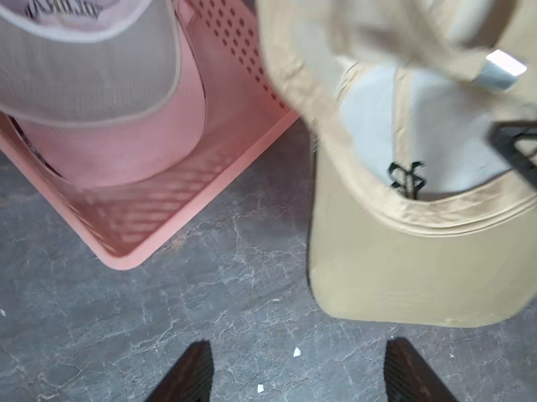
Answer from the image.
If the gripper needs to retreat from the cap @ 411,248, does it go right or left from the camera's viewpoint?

left

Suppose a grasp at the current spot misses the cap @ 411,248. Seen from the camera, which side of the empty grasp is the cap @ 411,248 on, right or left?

right

